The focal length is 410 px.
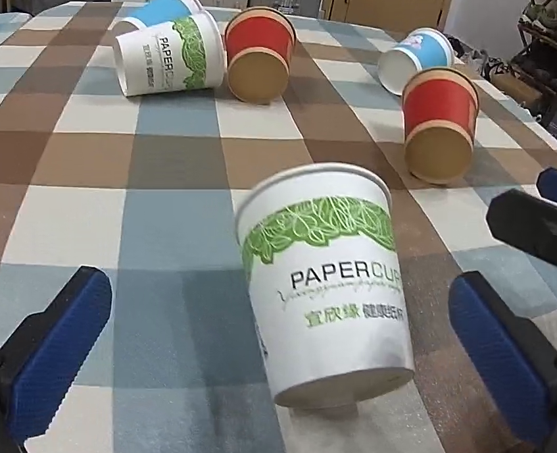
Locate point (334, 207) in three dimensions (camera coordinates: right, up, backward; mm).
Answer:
(21, 7, -152)

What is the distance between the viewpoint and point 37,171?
0.24m

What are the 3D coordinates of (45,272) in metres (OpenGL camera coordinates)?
(-0.123, -0.029, -0.188)

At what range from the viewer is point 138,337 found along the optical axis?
17.6cm

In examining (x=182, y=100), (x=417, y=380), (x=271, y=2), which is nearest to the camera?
(x=417, y=380)

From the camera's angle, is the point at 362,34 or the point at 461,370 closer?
the point at 461,370

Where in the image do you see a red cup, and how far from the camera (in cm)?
(440, 126), 27.2 cm

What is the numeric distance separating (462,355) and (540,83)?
1.91 metres

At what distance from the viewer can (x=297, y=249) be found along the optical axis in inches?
5.79

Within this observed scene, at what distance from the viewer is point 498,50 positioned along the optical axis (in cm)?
204.5

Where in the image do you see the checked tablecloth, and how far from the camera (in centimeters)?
[171, 149], 28.9 centimeters

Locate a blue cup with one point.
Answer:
(417, 60)

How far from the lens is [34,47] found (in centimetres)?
39.7

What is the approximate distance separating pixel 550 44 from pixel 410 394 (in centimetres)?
205.5

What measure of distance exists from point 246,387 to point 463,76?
30.0 cm

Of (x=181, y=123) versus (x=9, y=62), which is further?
(x=9, y=62)

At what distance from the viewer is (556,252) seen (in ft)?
0.39

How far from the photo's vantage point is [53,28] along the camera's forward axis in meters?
0.45

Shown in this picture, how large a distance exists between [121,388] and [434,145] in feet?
0.85

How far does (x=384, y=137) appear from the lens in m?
0.35
